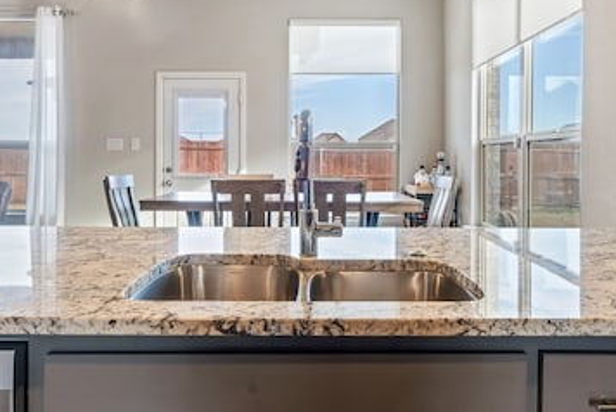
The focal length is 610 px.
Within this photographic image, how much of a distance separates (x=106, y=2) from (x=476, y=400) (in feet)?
18.8

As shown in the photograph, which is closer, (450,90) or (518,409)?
(518,409)

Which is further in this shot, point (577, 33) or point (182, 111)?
point (182, 111)

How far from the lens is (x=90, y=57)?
5740mm

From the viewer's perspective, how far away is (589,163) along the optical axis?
110 inches

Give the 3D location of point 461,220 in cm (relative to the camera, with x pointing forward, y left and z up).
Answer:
(520, -131, -12)

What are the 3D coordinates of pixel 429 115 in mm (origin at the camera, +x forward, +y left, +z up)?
(5703, -1152, 860)

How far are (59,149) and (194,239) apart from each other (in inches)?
179

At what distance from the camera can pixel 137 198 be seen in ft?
19.0

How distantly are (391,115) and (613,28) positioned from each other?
10.8 ft

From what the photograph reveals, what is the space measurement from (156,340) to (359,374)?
28 cm

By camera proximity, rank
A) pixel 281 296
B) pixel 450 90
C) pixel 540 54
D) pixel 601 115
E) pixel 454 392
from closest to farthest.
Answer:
pixel 454 392 → pixel 281 296 → pixel 601 115 → pixel 540 54 → pixel 450 90

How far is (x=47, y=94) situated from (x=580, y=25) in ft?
15.2

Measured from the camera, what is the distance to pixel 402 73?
5.67 meters

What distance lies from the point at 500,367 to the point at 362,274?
1.80 feet

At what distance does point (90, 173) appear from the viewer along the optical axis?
5.81m

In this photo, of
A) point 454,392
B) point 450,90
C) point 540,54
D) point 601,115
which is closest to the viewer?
point 454,392

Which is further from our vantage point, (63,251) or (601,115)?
(601,115)

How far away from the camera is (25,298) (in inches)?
36.8

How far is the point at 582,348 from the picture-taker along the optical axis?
84 cm

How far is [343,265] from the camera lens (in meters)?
1.35

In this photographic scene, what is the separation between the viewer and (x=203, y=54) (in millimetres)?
5716

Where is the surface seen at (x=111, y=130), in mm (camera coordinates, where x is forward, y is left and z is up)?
(5773, 1859, 716)
